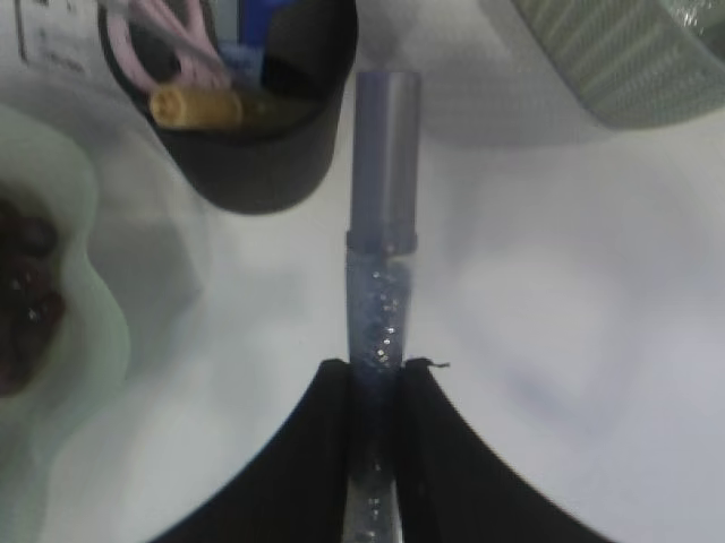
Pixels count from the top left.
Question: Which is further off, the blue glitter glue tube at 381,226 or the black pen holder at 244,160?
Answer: The black pen holder.

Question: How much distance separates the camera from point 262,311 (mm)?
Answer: Roughly 269 mm.

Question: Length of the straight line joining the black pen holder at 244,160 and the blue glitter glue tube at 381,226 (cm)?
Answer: Roughly 10.0 cm.

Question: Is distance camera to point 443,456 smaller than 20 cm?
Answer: Yes.

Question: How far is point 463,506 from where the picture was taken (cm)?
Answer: Roughly 6.9 cm.

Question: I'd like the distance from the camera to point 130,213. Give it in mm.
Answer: Roughly 269 mm.

